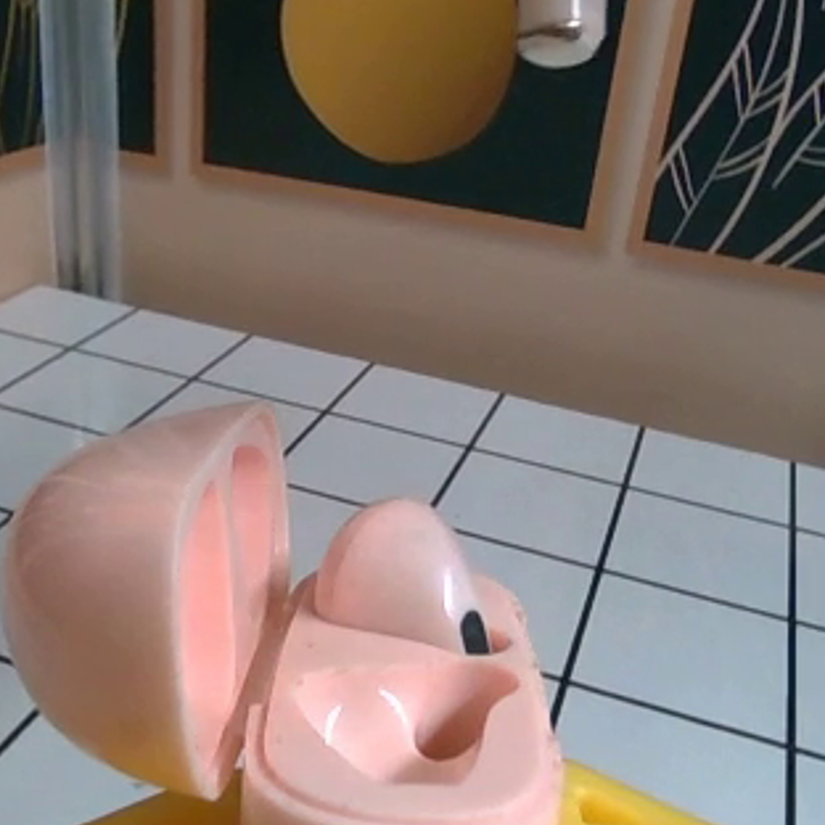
Sweeping a vertical line from the image's left edge toward its right, would it reach the earbud seen at (392, 575) before the lid seen at (144, 588)?
no
If a person described the earbud seen at (392, 575) as being to the left of the lid seen at (144, 588) here, did they make an error?
yes
